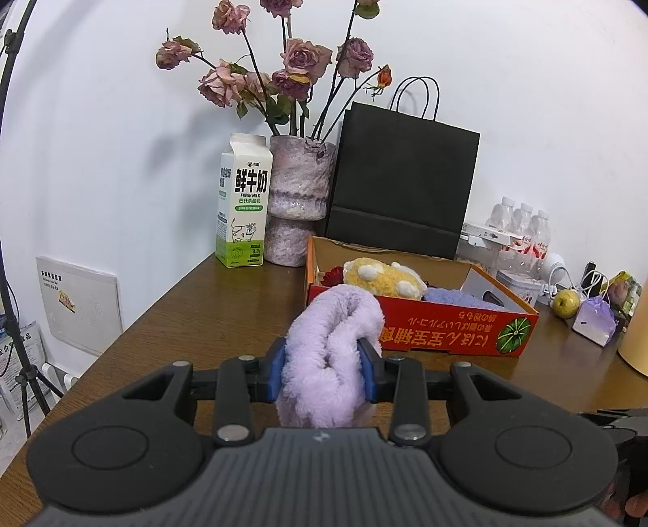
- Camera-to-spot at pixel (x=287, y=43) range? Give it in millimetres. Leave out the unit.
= 355
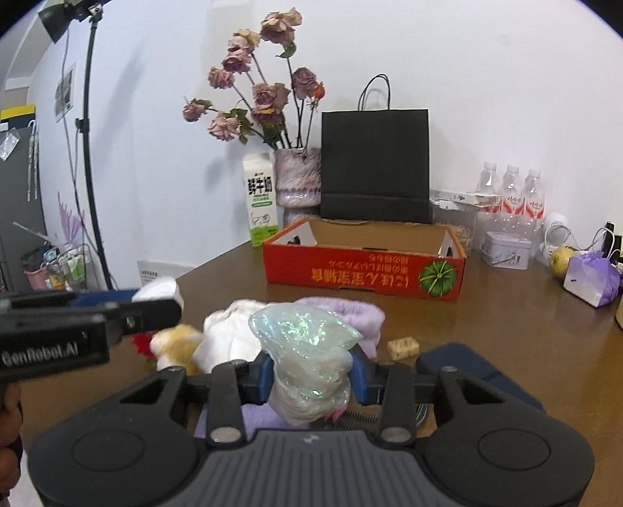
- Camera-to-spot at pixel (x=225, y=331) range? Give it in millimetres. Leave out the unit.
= 247
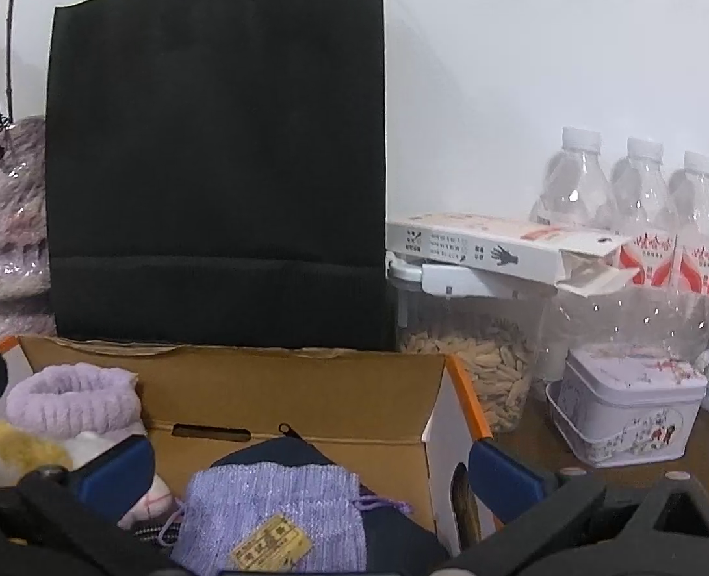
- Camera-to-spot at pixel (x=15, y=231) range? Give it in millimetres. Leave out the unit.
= 309
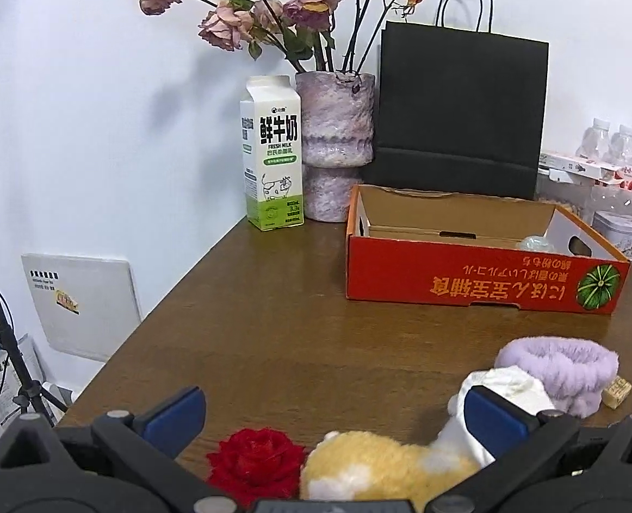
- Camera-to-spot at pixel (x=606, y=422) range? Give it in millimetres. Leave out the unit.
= 238
